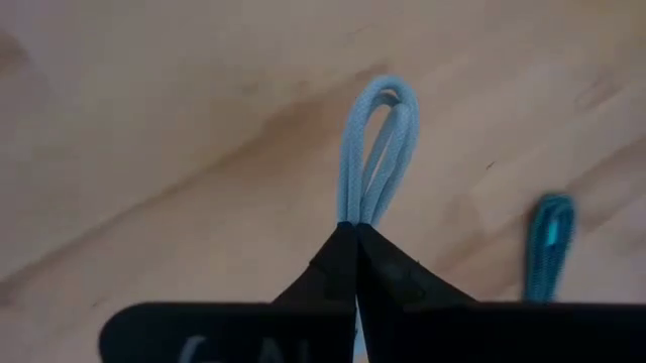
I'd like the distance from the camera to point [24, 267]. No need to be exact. 15 cm from the camera.
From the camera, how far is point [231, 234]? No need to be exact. It's about 17 cm away.
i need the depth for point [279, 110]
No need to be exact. Roughly 16 cm from the viewpoint.
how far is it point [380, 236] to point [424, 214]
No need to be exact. Approximately 12 cm.
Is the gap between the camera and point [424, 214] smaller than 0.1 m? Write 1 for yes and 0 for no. 0
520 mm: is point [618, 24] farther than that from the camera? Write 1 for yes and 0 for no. 0
